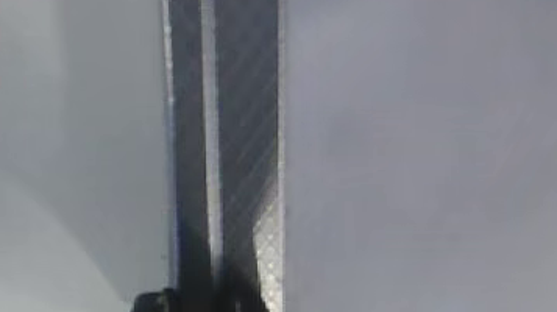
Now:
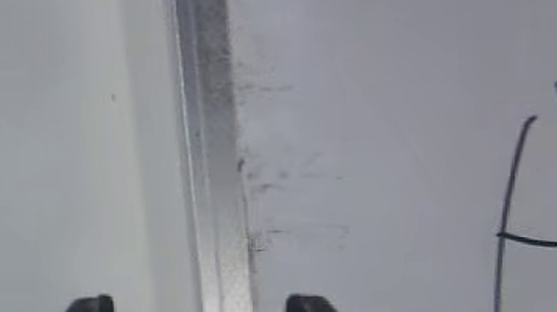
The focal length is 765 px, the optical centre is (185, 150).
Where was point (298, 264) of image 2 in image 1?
out of view
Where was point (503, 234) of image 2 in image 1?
out of view
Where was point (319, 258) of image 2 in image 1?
out of view
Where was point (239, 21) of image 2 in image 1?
out of view
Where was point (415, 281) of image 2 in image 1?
out of view
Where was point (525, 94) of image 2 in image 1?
out of view
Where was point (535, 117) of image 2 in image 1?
out of view
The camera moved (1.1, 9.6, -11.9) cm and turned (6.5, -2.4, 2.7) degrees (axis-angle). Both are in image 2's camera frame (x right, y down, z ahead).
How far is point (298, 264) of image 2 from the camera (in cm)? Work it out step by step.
Same point in image 1: out of view, so can't triangulate
Depth by eye ≈ 25.8 cm
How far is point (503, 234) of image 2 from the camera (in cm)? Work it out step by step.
Same point in image 1: out of view, so can't triangulate
Depth by eye ≈ 25.6 cm
